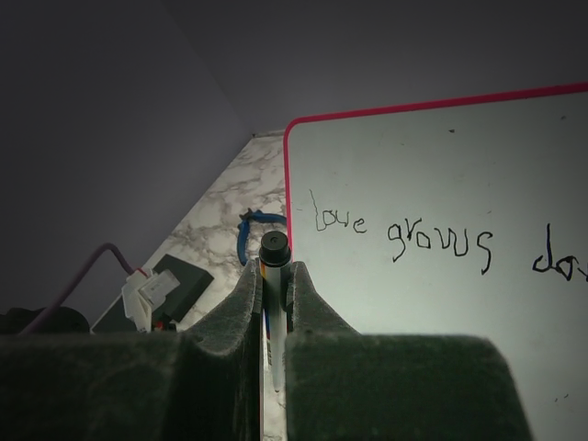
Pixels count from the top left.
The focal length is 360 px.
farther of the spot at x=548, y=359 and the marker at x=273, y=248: the spot at x=548, y=359
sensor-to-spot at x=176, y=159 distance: 90.0cm
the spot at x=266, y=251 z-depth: 11.2cm
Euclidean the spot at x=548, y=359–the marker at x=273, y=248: 25.6cm
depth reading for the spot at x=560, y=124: 23.0cm
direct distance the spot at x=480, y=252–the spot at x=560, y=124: 10.3cm
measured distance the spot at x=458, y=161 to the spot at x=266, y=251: 22.1cm
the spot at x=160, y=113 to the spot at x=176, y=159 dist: 11.4cm
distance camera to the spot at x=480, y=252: 27.8cm
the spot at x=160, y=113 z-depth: 85.6cm
